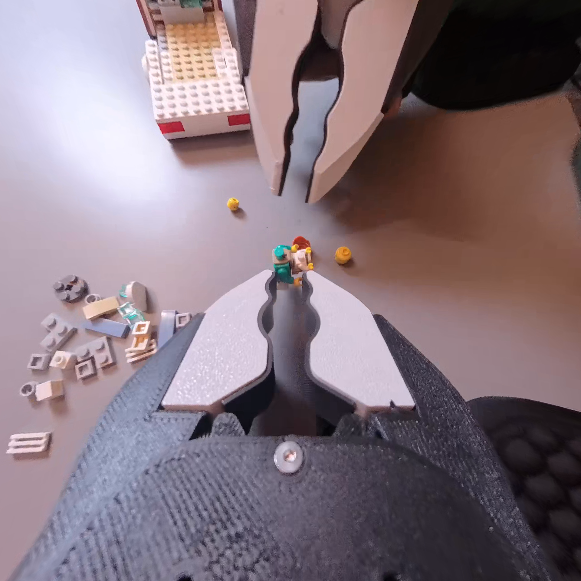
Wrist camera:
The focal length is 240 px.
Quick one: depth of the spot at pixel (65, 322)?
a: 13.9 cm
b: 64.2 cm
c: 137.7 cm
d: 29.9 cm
a
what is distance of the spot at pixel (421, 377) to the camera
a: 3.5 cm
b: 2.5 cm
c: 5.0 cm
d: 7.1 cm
d
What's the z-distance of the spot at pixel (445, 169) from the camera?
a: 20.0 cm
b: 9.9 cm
a
